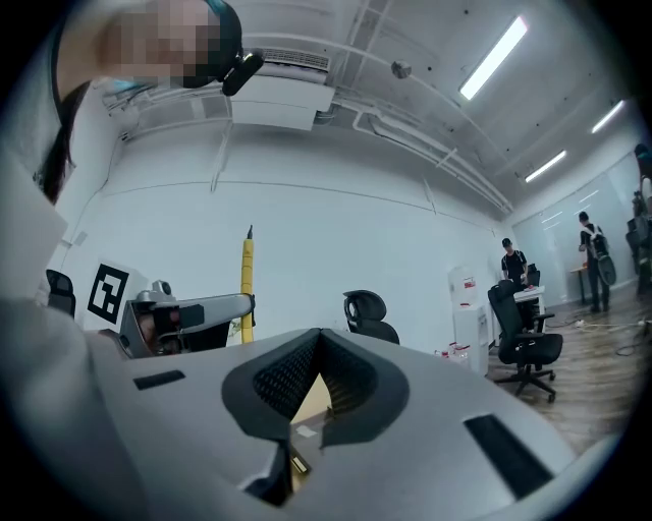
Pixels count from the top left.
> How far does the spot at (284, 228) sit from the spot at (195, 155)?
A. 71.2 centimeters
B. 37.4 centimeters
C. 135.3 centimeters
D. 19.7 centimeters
C
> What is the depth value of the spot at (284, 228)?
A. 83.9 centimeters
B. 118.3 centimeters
B
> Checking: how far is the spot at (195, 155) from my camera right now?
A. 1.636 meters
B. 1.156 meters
B
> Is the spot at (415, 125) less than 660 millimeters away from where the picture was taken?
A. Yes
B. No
B
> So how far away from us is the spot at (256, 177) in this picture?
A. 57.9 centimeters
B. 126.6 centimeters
B
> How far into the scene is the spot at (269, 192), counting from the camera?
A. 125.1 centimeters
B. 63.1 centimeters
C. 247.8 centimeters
A
